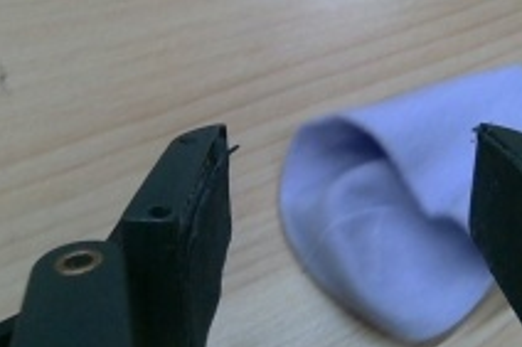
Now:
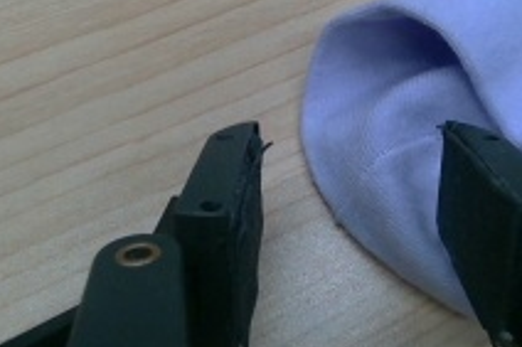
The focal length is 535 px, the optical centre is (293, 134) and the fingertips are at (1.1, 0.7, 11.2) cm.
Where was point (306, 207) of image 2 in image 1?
[278, 258]
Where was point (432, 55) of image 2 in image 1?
[369, 151]
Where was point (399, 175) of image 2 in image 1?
[347, 234]
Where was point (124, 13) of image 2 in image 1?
[150, 110]
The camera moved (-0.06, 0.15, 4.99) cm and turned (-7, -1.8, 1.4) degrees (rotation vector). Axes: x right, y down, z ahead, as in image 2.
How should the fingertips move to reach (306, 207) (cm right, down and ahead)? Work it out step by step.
In image 1: (278, 258)
Lens distortion: small, but there's too little parallax to triangulate reliably
Estimated depth: about 11.8 cm
Right of the camera = (x - centre x) * depth / focal length = (306 - 293) * 11.8 / 535 = 0.3 cm
Down from the camera = (y - centre y) * depth / focal length = (207 - 134) * 11.8 / 535 = 1.6 cm
Offset = (right, down, depth) - fingertips = (0.3, 1.6, 11.8) - (1.1, 0.7, 11.2) = (-0.8, 0.9, 0.6) cm
Between the fingers? maybe
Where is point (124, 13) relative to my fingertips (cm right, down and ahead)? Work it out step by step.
In image 1: (150, 110)
Lens distortion: small
With the camera's turn undone = (150, 110) rotated by (7, 1.8, -1.4) degrees = (165, 48)
Parallax in x = 165 - 124 = 41 px
Pixels from centre = 165 - 293 = -128 px
Depth = (focal length * move right - pixels from centre * move ahead) / parallax = (535 * (-0.06) - (-128) * 4.99) / 41 = (-32.1 - (-638.72)) / 41 = 606.62 / 41 = 14.8 cm
Right of the camera = (x - centre x) * depth / focal length = (124 - 293) * 14.8 / 535 = -4.7 cm
Down from the camera = (y - centre y) * depth / focal length = (13 - 134) * 14.8 / 535 = -3.3 cm
Offset = (right, down, depth) - fingertips = (-4.7, -3.3, 14.8) - (1.1, 0.7, 11.2) = (-5.8, -4.0, 3.6) cm
Between the fingers? no
